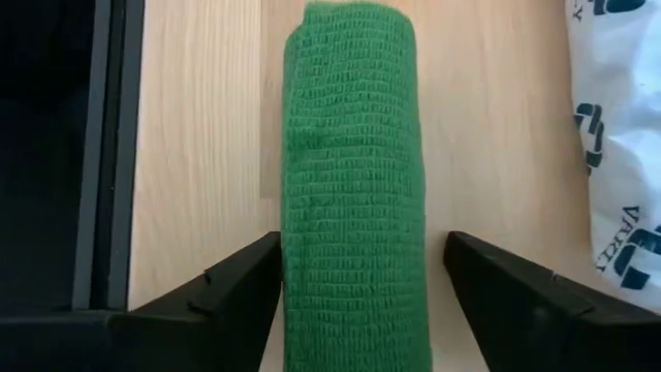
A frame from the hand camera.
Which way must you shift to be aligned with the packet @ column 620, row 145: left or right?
right
